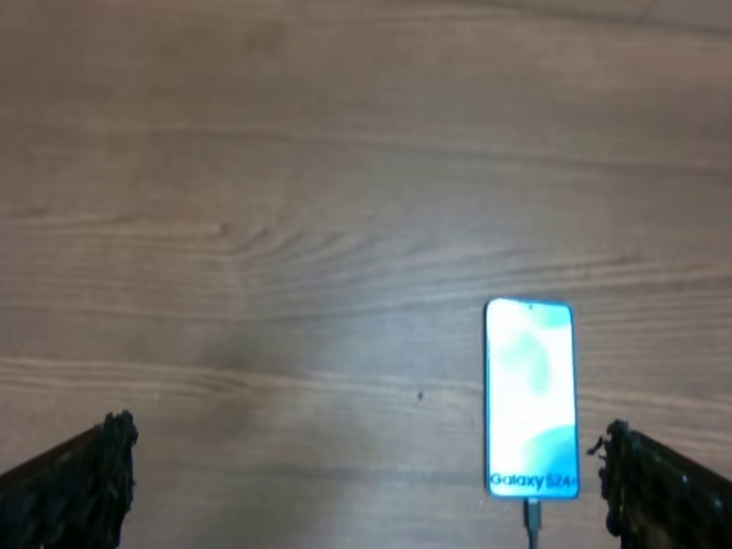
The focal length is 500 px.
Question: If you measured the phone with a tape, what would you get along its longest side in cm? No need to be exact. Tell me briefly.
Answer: Looks like 16 centimetres.

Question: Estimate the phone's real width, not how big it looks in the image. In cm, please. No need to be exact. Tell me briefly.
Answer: I'd say 7 centimetres.

